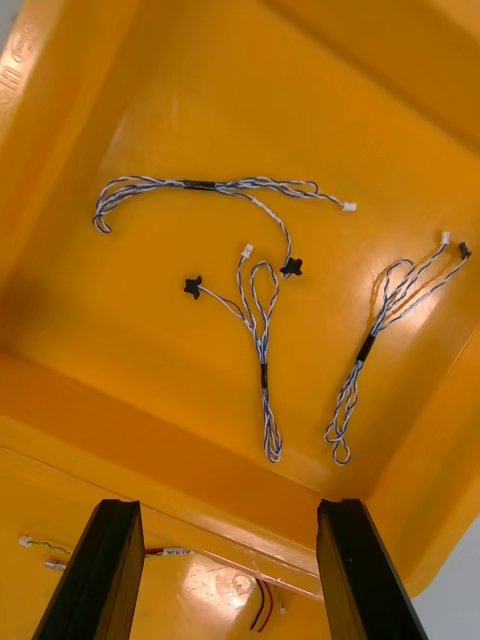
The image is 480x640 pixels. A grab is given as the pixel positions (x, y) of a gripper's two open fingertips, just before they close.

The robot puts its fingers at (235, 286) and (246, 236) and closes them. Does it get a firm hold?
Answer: No

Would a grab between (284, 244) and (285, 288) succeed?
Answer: Yes

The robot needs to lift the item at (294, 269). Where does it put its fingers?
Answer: [[278, 291], [292, 240]]

